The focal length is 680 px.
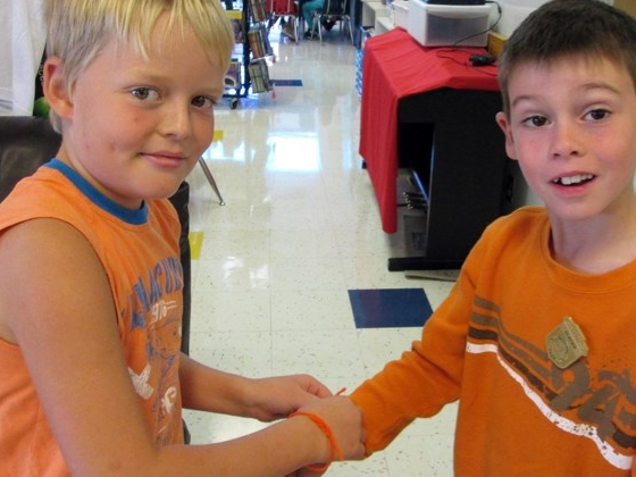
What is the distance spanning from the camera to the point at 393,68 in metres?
3.36

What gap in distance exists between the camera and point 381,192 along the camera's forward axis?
3.20 meters

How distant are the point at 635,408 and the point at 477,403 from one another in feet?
0.90

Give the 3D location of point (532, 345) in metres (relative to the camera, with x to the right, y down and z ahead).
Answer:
(0.29, 0.15, 0.93)

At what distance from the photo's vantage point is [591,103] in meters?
0.82

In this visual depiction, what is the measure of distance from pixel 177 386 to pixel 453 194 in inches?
85.3

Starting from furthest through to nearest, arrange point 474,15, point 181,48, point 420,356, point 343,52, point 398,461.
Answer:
point 343,52 → point 474,15 → point 398,461 → point 420,356 → point 181,48

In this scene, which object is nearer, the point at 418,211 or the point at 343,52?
the point at 418,211

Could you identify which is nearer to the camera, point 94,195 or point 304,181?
point 94,195

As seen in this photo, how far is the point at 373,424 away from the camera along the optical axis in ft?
3.71

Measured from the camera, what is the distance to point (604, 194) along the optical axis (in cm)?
83

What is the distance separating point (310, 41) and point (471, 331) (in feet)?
31.1

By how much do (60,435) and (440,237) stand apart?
8.11 feet

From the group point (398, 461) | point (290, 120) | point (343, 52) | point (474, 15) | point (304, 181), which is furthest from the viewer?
point (343, 52)

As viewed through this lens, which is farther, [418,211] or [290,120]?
[290,120]

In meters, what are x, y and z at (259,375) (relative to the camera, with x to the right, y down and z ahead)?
(-0.20, 0.46, 2.31)

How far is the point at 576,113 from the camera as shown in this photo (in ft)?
2.71

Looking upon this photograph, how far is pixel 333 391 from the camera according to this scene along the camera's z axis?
222 cm

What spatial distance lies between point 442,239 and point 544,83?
225 cm

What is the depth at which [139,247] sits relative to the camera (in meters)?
0.87

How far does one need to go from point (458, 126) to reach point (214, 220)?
4.68 feet

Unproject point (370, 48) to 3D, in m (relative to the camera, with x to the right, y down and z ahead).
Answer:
(0.33, -1.18, 4.18)

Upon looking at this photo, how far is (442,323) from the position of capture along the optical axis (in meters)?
1.11
